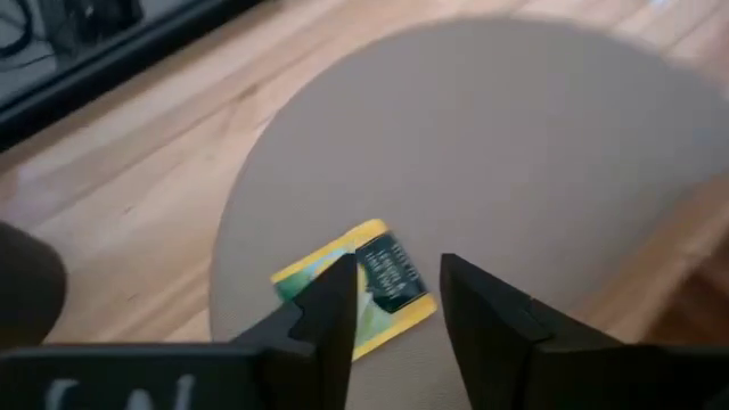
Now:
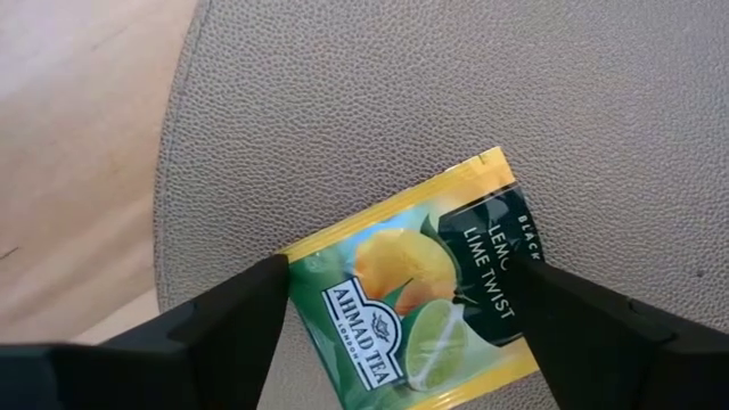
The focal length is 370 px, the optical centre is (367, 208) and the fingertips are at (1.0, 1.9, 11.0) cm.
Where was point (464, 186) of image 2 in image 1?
[363, 235]
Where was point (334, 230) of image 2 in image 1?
[299, 263]
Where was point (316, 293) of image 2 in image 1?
[293, 295]
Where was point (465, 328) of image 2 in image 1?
[374, 305]
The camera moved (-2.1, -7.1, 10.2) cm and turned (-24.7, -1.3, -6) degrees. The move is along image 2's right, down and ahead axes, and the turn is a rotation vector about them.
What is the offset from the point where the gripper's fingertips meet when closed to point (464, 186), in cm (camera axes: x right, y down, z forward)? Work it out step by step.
In image 1: (363, 235)
Lens distortion: small
With the camera's turn undone = (363, 235) rotated by (24.7, 1.3, 6) degrees = (377, 70)
Shift in y = 70 - 186 = -116 px
Pixels from centre = 70 - 208 = -138 px
Depth = (focal length * move down - pixels from centre * move ahead) / shift = (370 * (-7.1) - (-138) * 10.2) / (-116) = (-2627 - (-1407.6)) / (-116) = -1219.4 / (-116) = 10.5 cm
Right of the camera = (x - centre x) * depth / focal length = (464 - 367) * 10.5 / 370 = 2.8 cm
Down from the camera = (y - centre y) * depth / focal length = (186 - 208) * 10.5 / 370 = -0.6 cm
From the fingertips = (right, down, depth) - fingertips = (2.8, -0.6, 10.5) - (1.0, 1.9, 11.0) = (1.8, -2.5, -0.5) cm
Between the fingers? no
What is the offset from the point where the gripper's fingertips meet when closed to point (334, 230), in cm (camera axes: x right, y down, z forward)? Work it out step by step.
In image 1: (299, 263)
Lens distortion: small
With the camera's turn undone = (299, 263) rotated by (24.7, 1.3, 6) degrees = (309, 93)
Shift in y = 93 - 230 = -137 px
Pixels from centre = 93 - 208 = -115 px
Depth = (focal length * move down - pixels from centre * move ahead) / shift = (370 * (-7.1) - (-115) * 10.2) / (-137) = (-2627 - (-1173)) / (-137) = -1454 / (-137) = 10.6 cm
Right of the camera = (x - centre x) * depth / focal length = (334 - 367) * 10.6 / 370 = -0.9 cm
Down from the camera = (y - centre y) * depth / focal length = (230 - 208) * 10.6 / 370 = 0.6 cm
From the fingertips = (right, down, depth) - fingertips = (-0.9, 0.6, 10.6) - (1.0, 1.9, 11.0) = (-1.9, -1.3, -0.4) cm
Between the fingers? maybe
